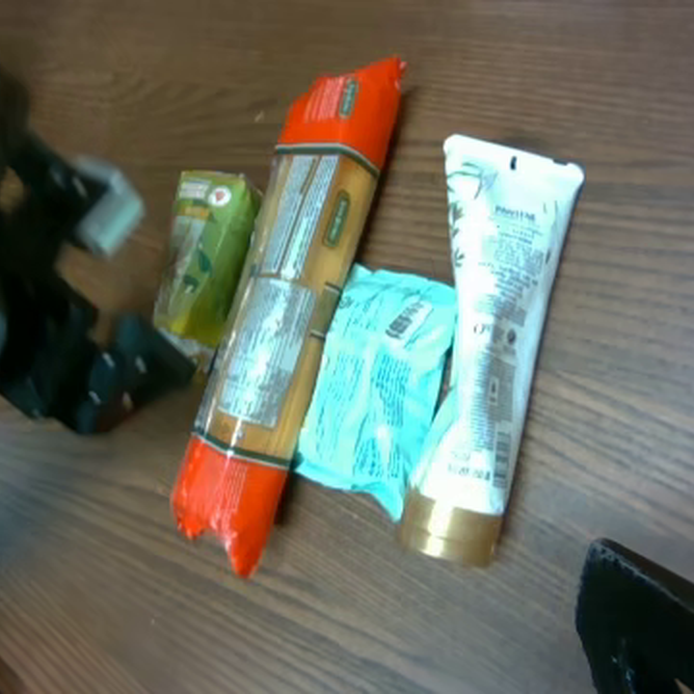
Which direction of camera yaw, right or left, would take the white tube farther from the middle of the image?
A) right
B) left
B
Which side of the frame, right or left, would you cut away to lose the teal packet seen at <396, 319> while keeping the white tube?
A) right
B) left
B
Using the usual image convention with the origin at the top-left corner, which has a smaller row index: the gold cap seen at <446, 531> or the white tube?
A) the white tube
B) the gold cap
A
